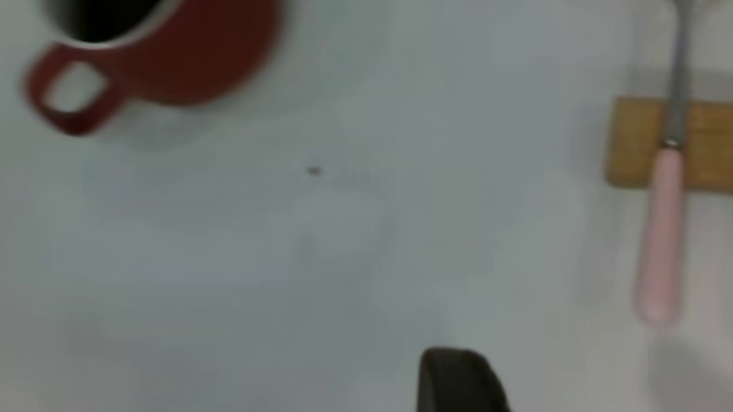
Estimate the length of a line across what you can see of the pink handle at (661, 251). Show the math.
Actual span ≈ 6.4 cm
Edge pixels: (655, 323), (671, 150)
Span in the image = sqrt((671 - 655)^2 + (323 - 150)^2) = 174 px
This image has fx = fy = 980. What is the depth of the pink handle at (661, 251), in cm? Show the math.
Depth = focal length * actual span / span in the image = 980 * 6.4 / 174 = 36.0 cm
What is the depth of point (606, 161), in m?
0.38
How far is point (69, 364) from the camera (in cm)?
49.3
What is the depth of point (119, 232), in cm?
49.8
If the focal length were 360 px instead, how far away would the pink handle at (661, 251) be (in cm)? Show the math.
Depth = focal length * actual span / span in the image = 360 * 6.4 / 174 = 13.2 cm
